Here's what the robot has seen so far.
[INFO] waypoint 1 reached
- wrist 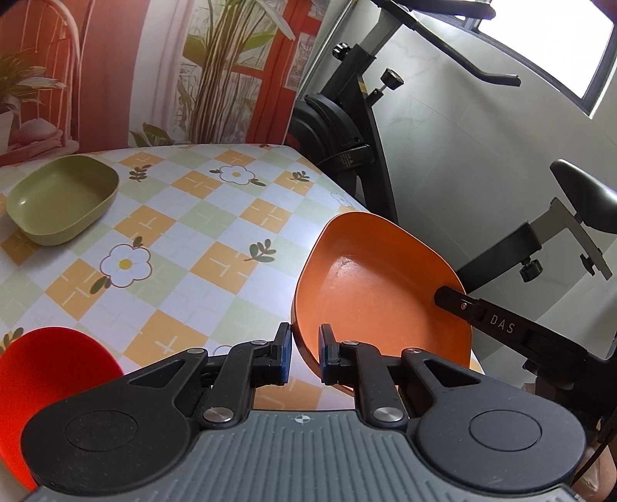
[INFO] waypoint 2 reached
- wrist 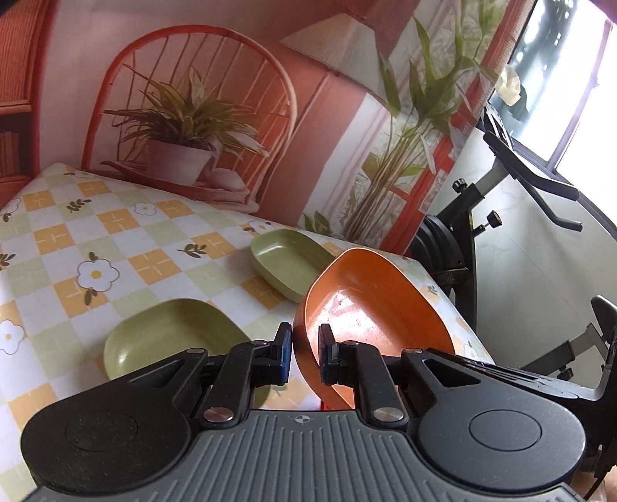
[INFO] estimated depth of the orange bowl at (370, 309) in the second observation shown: 0.22 metres.
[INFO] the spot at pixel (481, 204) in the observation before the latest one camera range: 0.74 metres.
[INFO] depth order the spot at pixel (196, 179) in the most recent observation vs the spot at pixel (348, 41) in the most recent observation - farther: The spot at pixel (196, 179) in the most recent observation.
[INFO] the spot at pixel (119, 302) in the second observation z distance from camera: 0.28 metres.
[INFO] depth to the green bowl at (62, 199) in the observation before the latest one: 0.26 metres.
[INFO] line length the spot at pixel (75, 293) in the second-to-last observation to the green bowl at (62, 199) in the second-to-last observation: 0.15 metres.
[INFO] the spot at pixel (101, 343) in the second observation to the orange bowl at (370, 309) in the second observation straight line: 0.26 metres.
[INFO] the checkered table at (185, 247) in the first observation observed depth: 0.29 metres.
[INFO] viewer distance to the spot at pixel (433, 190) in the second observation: 0.79 metres.
